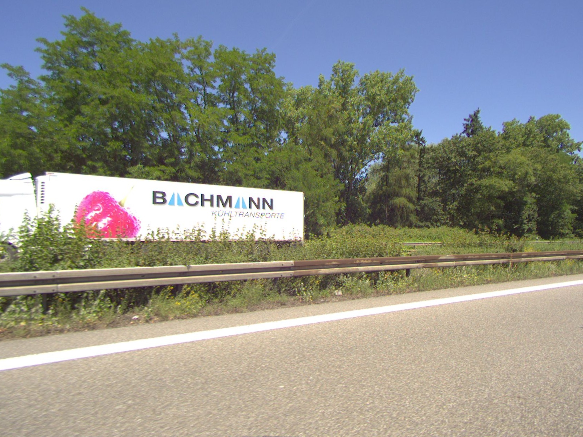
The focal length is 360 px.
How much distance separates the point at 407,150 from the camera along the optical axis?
2285 inches

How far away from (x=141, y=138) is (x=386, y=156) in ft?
120

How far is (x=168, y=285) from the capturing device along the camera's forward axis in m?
5.86

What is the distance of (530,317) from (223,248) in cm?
537

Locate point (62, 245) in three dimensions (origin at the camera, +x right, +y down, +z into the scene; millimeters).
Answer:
(-3870, 444, 5875)

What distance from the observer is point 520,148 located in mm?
71097

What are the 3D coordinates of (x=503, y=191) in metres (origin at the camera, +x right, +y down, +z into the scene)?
(34.02, -4.21, 59.57)

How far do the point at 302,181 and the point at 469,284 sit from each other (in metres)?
27.4

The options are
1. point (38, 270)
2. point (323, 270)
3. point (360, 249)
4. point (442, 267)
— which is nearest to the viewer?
point (38, 270)

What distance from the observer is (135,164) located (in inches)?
1163

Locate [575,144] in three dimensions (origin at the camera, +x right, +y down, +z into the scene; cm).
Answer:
(6147, -1547, 8110)

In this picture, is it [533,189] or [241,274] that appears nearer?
[241,274]

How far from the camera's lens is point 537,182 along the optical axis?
6609cm

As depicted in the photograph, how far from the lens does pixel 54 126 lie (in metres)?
24.6

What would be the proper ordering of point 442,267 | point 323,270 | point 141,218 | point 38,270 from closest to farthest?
point 38,270, point 323,270, point 442,267, point 141,218

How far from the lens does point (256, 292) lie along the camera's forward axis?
6618 millimetres

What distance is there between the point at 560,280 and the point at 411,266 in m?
4.20

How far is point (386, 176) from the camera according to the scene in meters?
60.9

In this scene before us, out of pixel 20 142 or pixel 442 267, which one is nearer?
pixel 442 267

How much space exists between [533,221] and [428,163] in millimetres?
23968

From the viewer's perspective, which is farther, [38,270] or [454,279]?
[454,279]

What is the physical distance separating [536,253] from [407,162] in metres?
50.4

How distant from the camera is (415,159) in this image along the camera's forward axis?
6075cm
